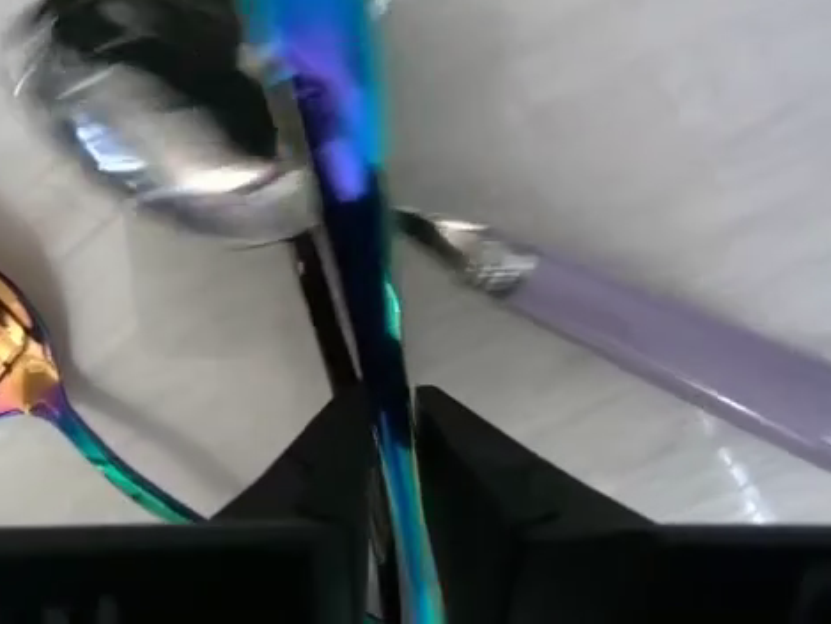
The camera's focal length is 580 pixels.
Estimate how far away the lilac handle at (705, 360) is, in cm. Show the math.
True size ≈ 1.3 cm
Opposite edges: (687, 399), (723, 324)
Apparent size = √((723 - 687)² + (399 - 324)²) = 83 px
Distance = focal length · true size / apparent size = 580 · 1.3 / 83 = 9.1 cm
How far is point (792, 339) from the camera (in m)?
0.095
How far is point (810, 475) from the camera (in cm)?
10.2
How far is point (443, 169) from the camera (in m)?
0.090
